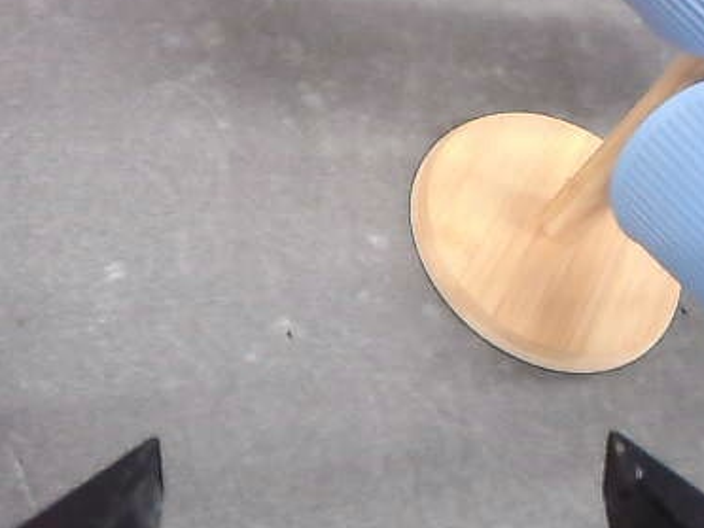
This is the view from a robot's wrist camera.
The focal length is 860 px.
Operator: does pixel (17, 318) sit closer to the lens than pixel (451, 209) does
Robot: Yes.
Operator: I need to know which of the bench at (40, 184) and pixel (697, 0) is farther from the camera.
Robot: The bench at (40, 184).
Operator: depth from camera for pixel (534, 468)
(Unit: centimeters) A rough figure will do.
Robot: Around 39 centimetres.
